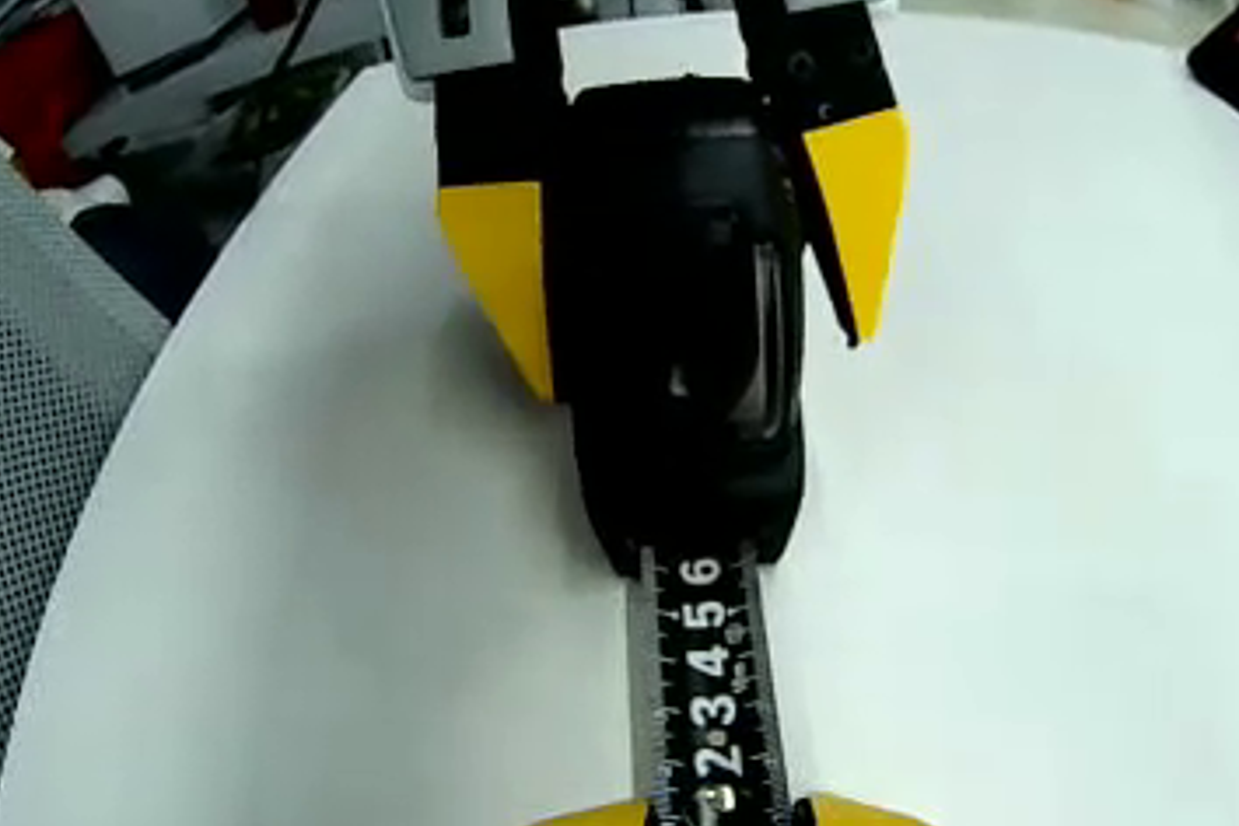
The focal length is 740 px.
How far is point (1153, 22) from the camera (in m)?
2.552
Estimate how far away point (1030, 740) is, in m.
0.134
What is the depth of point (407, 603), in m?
0.159
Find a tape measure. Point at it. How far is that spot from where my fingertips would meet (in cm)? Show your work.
Where the fingertips would meet: at (751, 773), depth ~ 12.5 cm
Tape measure: at (708, 736), depth ~ 12.5 cm
Ahead = object depth - fingertip depth = 12.5 - 12.5 = 0.0 cm
Right of the fingertips ~ -0.8 cm
Down from the fingertips ~ -0.8 cm
Distance = sqrt(ahead**2 + right**2 + down**2) = sqrt(0.0**2 + (-0.8)**2 + (-0.8)**2) = 1.1 cm
